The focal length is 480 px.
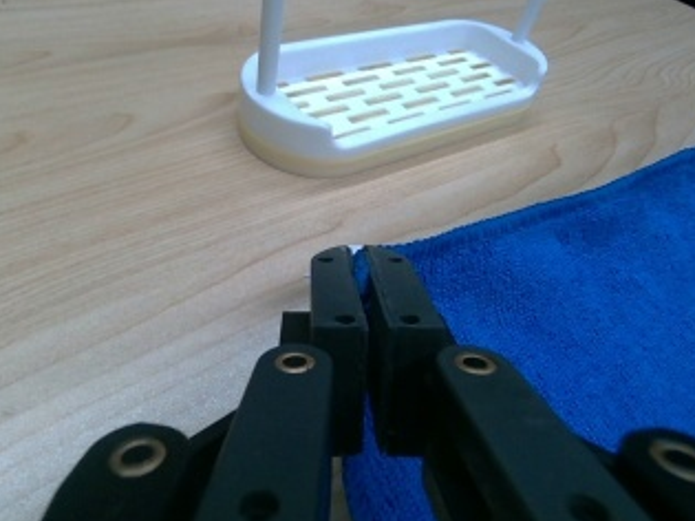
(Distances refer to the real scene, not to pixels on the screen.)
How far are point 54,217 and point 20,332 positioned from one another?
4.6cm

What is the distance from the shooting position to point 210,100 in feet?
0.72

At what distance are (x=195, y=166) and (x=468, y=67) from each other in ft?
0.53

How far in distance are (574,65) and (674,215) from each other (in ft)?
0.50

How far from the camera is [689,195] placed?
232mm

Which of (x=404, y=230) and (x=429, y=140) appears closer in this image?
(x=404, y=230)

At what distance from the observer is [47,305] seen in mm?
135

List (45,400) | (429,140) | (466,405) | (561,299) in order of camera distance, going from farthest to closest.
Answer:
(429,140) → (561,299) → (45,400) → (466,405)

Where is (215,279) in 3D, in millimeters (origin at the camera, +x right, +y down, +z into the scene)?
(-44, 6, 155)

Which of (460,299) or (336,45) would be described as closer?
(460,299)

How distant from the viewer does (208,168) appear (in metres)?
0.19

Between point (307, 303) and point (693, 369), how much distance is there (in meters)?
0.13

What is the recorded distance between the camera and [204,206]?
0.17 m

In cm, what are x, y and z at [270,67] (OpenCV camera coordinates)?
(-2.9, -7.3, 17.7)

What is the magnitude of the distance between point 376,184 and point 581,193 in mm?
86

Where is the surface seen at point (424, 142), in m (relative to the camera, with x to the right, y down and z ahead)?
(0.034, -0.053, 0.219)

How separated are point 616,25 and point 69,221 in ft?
1.38

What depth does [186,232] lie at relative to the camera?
165 millimetres

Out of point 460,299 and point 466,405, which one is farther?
point 460,299

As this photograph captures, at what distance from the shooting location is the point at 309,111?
0.21 metres

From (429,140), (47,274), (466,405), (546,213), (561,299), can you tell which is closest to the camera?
(466,405)

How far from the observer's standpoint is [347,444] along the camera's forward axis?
0.08m

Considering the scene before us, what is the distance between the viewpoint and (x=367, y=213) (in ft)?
0.62
